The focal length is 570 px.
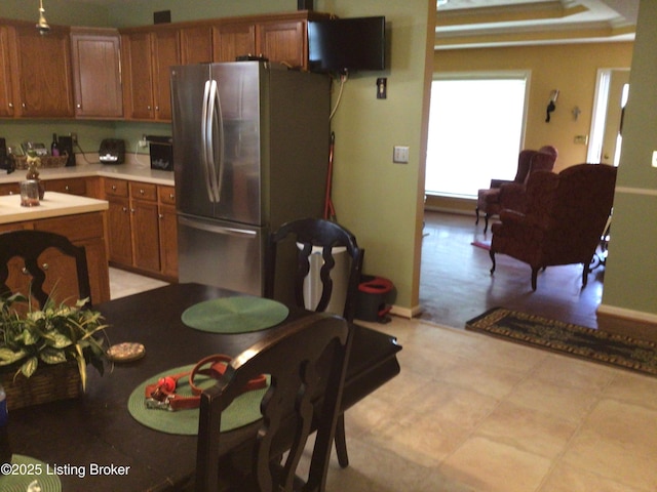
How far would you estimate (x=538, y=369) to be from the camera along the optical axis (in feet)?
10.8

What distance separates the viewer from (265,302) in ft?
6.68

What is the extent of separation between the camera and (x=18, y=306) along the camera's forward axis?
9.00ft

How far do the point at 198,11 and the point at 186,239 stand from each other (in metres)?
2.06

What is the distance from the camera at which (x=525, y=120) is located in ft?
26.2

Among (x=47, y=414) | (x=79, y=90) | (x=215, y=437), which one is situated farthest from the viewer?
(x=79, y=90)

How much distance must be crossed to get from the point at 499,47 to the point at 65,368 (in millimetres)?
8023

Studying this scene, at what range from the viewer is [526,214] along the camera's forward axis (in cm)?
494

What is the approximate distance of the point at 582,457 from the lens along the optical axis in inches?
96.6

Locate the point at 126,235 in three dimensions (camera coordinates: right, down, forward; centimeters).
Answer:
(-180, -10, 505)

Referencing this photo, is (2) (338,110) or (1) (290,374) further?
(2) (338,110)

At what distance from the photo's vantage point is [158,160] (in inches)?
209

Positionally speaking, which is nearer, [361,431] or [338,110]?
[361,431]

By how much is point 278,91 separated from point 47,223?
5.37 feet

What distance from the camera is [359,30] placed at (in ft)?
12.4

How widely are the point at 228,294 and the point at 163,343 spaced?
1.61ft

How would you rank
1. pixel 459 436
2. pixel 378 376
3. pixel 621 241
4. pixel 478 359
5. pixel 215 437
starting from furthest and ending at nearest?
pixel 621 241 > pixel 478 359 > pixel 459 436 > pixel 378 376 > pixel 215 437

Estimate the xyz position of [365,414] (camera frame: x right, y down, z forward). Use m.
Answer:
(0.18, 0.82, 2.76)

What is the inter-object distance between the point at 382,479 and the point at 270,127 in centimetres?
231

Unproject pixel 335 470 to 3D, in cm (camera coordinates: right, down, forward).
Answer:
(3, 92, 232)

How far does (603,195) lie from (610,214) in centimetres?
29

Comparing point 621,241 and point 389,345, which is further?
point 621,241

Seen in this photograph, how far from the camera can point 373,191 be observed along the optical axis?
4.11 meters
